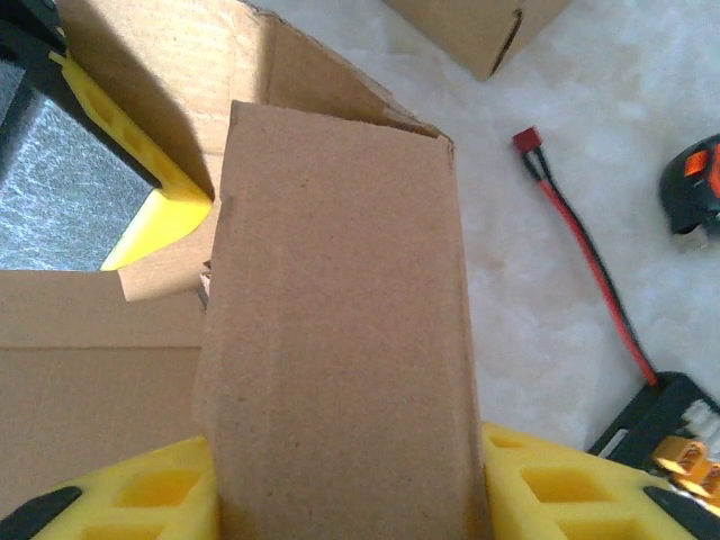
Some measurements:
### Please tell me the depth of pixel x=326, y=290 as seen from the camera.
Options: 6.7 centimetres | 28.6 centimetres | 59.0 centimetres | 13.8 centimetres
6.7 centimetres

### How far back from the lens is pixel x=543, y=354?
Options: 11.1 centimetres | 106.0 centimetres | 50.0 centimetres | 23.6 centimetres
23.6 centimetres

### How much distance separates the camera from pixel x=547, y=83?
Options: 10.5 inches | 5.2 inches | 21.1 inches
10.5 inches

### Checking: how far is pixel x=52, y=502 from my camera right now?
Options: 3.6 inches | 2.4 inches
2.4 inches

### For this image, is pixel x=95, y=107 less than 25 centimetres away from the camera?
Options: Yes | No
Yes

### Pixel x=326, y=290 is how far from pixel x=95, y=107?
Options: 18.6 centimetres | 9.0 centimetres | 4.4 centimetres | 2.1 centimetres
9.0 centimetres

